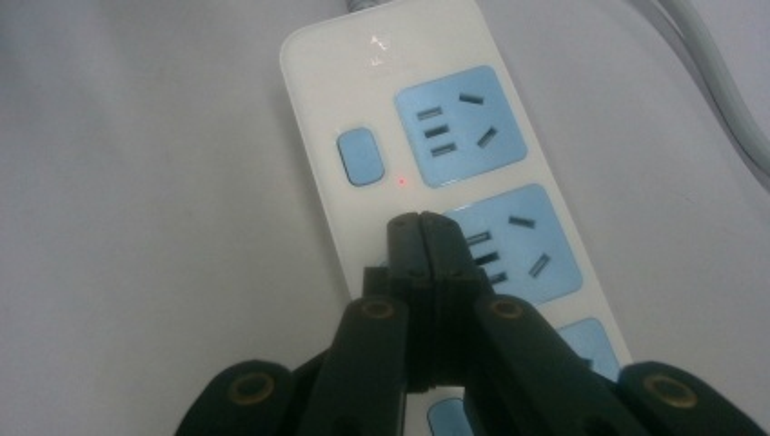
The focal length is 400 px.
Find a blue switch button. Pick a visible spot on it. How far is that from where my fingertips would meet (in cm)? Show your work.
Where the fingertips would meet: pixel (415, 240), depth: about 11.2 cm
Blue switch button: pixel (360, 158), depth: about 12.2 cm
Forward = object depth - fingertip depth = 12.2 - 11.2 = 1.0 cm
Right of the fingertips: about -1.6 cm
Down from the fingertips: about -2.5 cm
Straight-line distance = sqrt(forward^2 + right^2 + down^2) = sqrt(1.0^2 + (-1.6)^2 + (-2.5)^2) = 3.1 cm
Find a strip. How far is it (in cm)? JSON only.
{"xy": [364, 109], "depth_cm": 12.5}
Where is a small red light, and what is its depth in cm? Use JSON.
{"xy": [400, 180], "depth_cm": 12.0}
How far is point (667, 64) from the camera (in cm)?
16.0
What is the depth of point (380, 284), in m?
0.08
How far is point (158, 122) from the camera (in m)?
0.15
